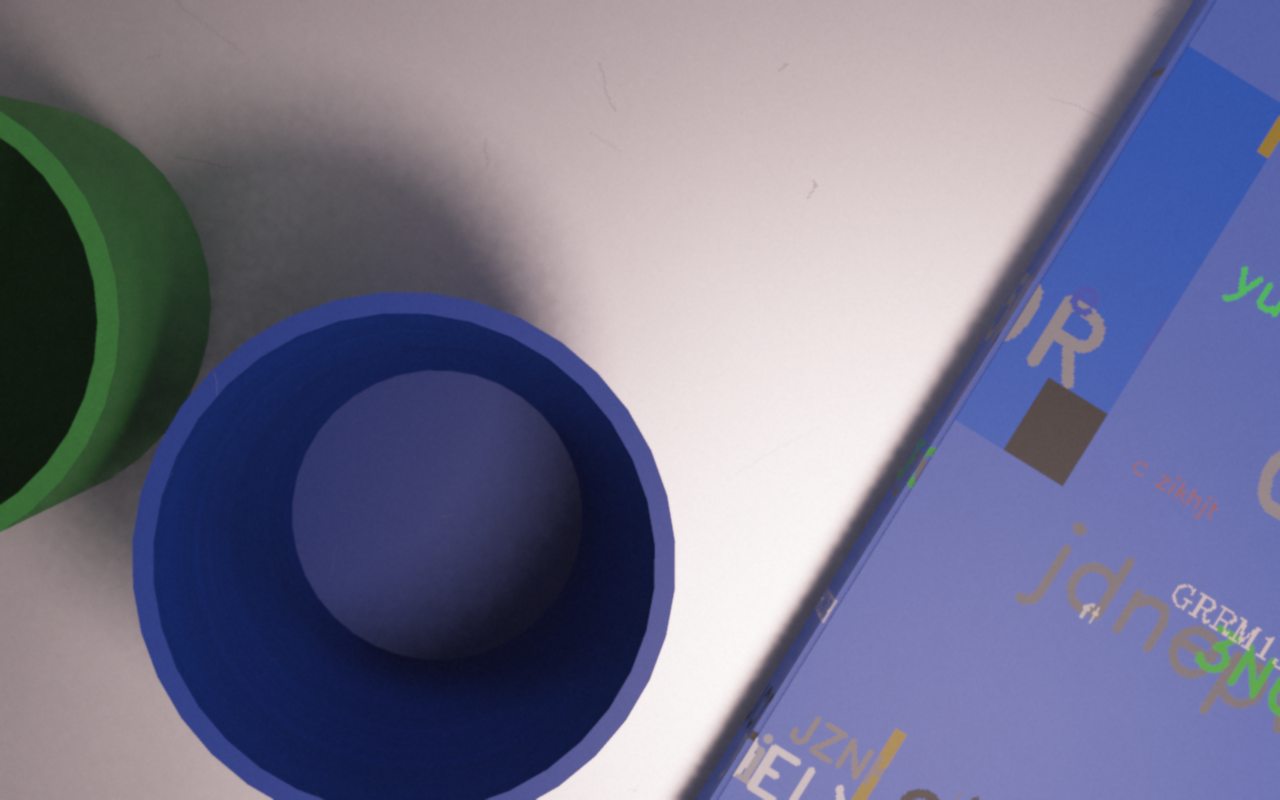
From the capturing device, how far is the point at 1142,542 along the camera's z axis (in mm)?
556

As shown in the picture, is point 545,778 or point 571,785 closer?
point 545,778

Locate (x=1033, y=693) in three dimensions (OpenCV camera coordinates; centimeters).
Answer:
(6.4, 4.8, 55.7)

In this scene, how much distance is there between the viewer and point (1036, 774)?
0.558 metres

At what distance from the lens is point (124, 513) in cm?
57.6

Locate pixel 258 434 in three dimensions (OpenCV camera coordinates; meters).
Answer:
(-0.059, 0.005, 0.530)

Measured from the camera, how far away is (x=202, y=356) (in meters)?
0.573

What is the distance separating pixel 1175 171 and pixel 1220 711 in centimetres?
8.8

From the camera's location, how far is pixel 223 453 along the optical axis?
51.5 cm

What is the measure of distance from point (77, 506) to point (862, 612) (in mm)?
133

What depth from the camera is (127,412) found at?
1.646 ft

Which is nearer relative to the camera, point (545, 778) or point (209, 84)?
point (545, 778)

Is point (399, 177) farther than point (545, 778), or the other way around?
point (399, 177)

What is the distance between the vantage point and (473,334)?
50.4 centimetres

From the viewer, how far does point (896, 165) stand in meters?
0.573

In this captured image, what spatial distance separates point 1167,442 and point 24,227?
192 mm
